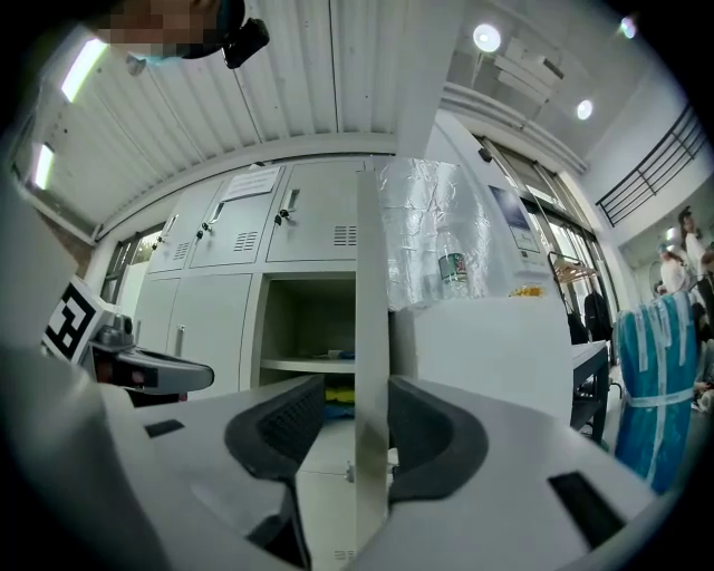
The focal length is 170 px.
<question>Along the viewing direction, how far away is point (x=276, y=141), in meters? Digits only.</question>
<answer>1.014</answer>
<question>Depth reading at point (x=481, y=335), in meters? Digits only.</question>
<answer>0.267</answer>
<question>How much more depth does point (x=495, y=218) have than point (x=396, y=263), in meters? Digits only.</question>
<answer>0.615</answer>
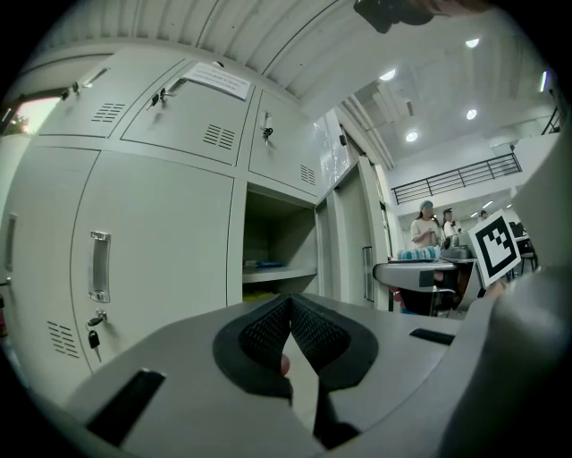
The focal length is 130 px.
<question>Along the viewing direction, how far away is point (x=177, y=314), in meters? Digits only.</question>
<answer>0.159</answer>
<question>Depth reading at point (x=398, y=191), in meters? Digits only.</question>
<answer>4.774</answer>
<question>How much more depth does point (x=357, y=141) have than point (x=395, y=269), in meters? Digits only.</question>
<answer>3.658</answer>
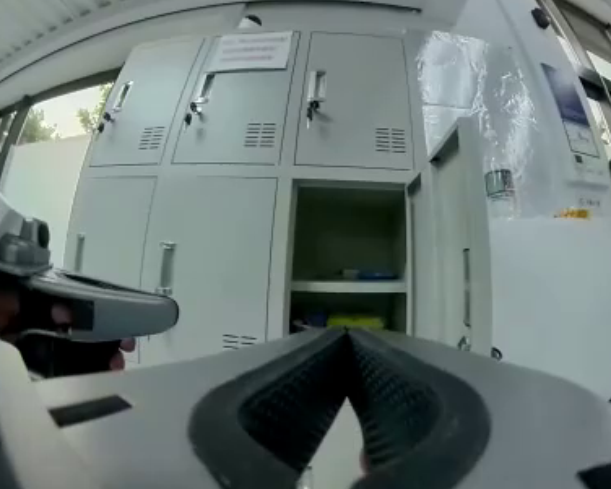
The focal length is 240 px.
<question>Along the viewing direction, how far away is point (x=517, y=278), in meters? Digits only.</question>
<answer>0.353</answer>
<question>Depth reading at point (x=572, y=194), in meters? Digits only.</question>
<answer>0.795</answer>
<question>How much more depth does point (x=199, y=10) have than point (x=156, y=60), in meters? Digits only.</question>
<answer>0.519</answer>
